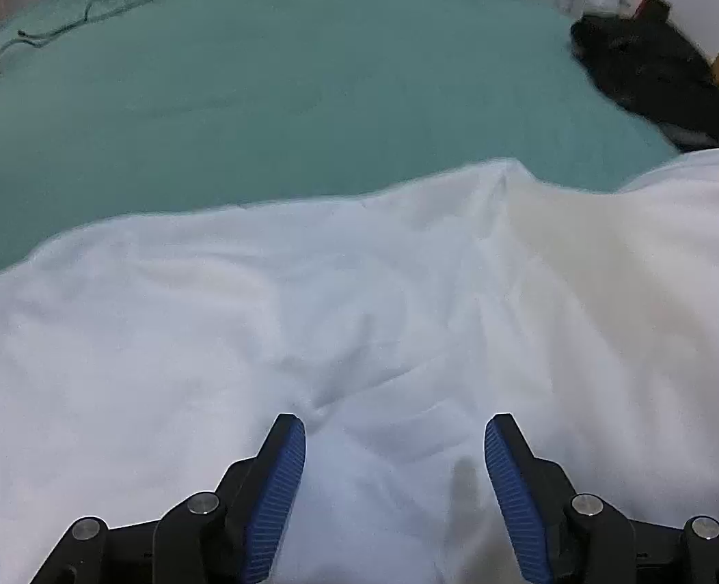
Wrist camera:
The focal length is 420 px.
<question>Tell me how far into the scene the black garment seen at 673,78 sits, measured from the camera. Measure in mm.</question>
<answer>~394 mm</answer>
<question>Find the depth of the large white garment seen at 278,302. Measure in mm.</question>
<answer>~167 mm</answer>
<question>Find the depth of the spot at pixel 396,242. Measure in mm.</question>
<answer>~198 mm</answer>
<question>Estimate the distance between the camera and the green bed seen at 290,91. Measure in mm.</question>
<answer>~315 mm</answer>
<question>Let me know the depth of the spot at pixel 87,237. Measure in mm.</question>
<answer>~171 mm</answer>
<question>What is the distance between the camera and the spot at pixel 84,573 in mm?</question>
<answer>~49 mm</answer>
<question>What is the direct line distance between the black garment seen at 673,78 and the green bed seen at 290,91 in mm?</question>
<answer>~494 mm</answer>
